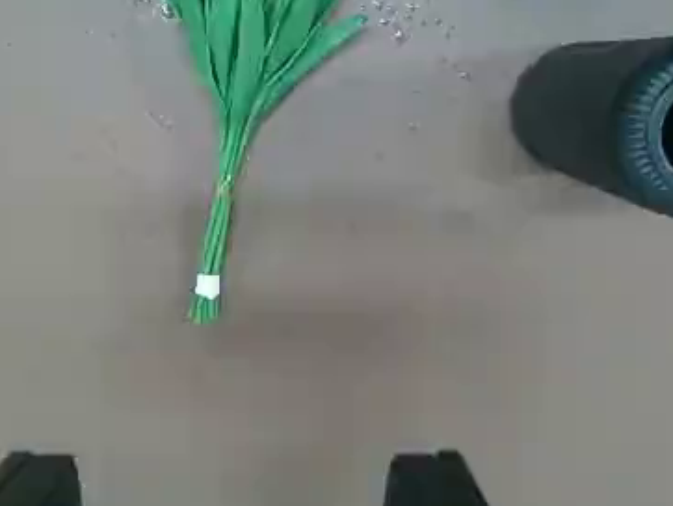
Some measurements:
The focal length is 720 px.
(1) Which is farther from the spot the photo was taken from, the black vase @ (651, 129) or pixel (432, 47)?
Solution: pixel (432, 47)
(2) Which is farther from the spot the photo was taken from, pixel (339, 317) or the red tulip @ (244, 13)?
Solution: pixel (339, 317)
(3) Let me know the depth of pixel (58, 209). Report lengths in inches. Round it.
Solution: ~22in
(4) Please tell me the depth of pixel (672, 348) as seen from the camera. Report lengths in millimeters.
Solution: ~615mm
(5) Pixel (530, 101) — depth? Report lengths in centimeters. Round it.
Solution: ~52cm
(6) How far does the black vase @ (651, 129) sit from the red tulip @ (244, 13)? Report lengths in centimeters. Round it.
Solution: ~28cm
